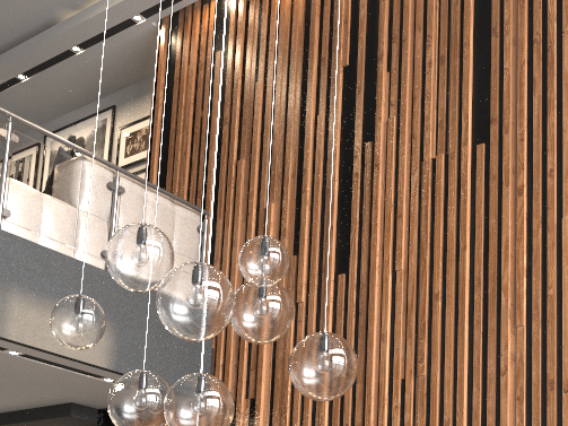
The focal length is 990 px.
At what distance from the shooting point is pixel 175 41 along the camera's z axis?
8050 millimetres

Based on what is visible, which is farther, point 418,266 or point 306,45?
point 306,45

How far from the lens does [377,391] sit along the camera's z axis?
5.72 metres

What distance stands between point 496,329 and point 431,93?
1579 millimetres

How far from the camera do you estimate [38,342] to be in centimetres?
553

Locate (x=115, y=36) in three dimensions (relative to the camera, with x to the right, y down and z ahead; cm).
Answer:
(-136, -138, 841)

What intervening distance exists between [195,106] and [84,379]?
2403mm

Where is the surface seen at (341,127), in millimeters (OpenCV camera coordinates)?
(365, -528, 6641)

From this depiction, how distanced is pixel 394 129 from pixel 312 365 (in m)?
3.26

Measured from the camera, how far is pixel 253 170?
6979 millimetres

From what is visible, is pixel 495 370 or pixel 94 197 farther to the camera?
pixel 94 197

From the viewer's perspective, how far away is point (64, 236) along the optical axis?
598 cm

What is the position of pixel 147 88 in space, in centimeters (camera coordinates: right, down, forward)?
(-118, -104, 892)

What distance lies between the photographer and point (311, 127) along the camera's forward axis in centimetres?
676

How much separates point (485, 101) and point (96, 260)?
97.8 inches

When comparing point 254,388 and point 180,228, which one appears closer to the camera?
point 254,388

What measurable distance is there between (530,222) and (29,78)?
5.16m

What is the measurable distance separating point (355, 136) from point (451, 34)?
0.81m

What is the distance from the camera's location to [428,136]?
613 cm

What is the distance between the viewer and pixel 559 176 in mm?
5509

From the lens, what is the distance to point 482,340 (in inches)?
214

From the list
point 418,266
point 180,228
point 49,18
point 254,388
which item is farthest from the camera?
point 49,18

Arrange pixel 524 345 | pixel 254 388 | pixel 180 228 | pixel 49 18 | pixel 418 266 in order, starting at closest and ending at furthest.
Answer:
pixel 524 345, pixel 418 266, pixel 254 388, pixel 180 228, pixel 49 18
